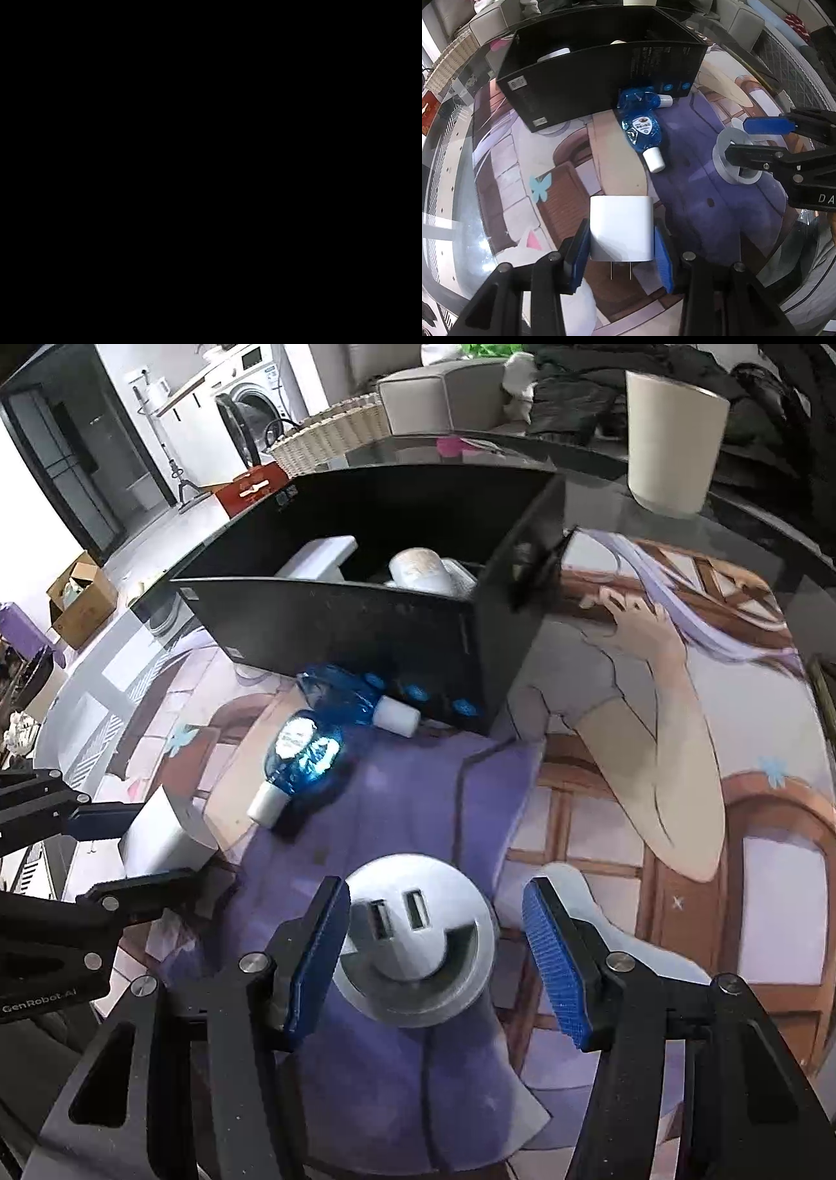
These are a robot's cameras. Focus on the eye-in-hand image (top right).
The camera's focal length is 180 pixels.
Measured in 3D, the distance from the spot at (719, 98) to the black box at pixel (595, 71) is 0.16 meters.
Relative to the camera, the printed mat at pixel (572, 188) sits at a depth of 0.14 meters.
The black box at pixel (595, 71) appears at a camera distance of 0.12 meters.
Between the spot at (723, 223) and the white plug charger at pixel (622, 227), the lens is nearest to the white plug charger at pixel (622, 227).
